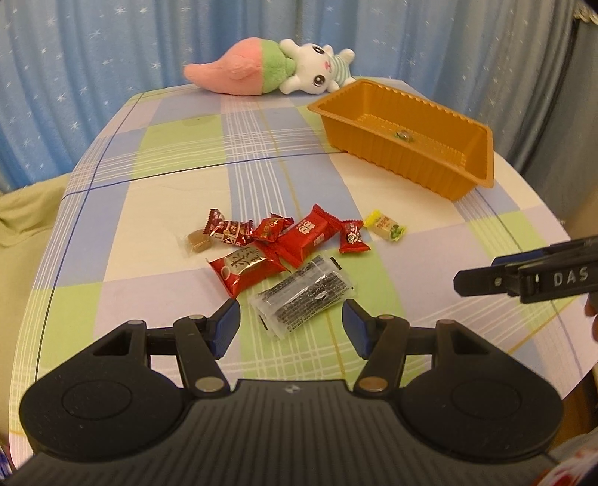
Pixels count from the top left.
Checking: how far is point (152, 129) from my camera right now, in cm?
45.4
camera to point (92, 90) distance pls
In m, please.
0.599
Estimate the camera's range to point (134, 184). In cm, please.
34.7
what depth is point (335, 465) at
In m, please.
0.037
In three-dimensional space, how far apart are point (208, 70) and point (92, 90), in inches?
17.5
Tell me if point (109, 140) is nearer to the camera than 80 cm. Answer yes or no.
Yes
